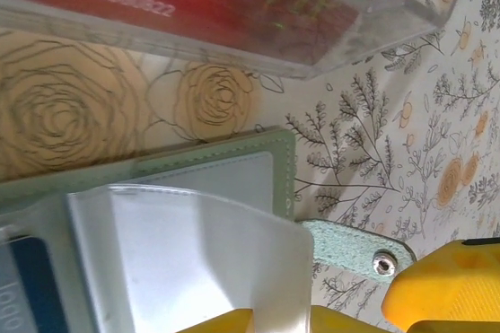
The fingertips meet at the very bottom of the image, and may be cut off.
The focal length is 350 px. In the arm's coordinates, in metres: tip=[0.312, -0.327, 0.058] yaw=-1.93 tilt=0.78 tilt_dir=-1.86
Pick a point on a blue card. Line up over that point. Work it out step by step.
Blue card: pixel (32, 317)
Where the gripper would land: (279, 324)
Gap right in the picture ≈ -0.049 m
Gap up in the picture ≈ 0.014 m
Picture right, in the arm's axes = (cos(yaw), sin(yaw)) = (cos(-1.93), sin(-1.93)) = (-0.352, -0.936)
Picture up, in the arm's axes = (-sin(yaw), cos(yaw)) = (0.936, -0.352)
Move = gap right × picture right + gap up × picture up = -0.049 × (-0.352, -0.936) + 0.014 × (0.936, -0.352) = (0.030, 0.041) m
New position = tip + move = (0.312, -0.327) + (0.030, 0.041) = (0.342, -0.286) m
Distance to move = √(0.030² + 0.041²) = 0.051 m
Already lined up (within 0.02 m)? 0.051 ≥ 0.02, so no
